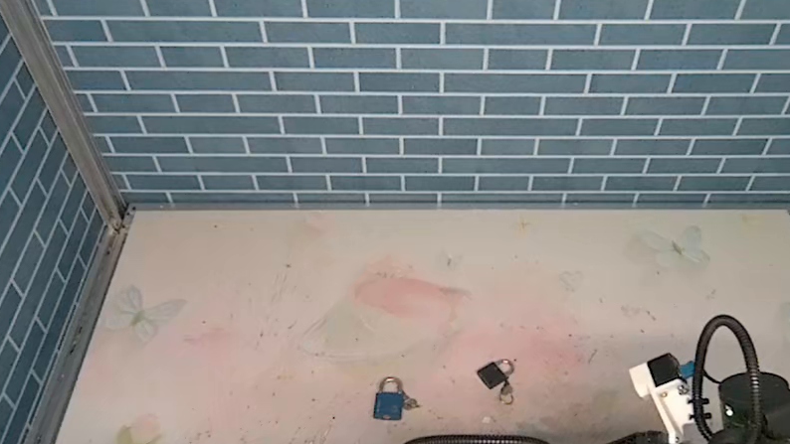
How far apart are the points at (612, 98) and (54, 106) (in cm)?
83.3
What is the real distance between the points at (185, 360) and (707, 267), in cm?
81.2
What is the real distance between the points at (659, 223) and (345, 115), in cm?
54.7
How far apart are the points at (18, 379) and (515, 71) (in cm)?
81.7
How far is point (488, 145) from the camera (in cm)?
117.9
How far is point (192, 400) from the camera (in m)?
1.008
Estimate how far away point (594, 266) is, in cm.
116.9
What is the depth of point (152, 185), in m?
1.238
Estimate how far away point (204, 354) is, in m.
1.055
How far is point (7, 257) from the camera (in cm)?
96.1
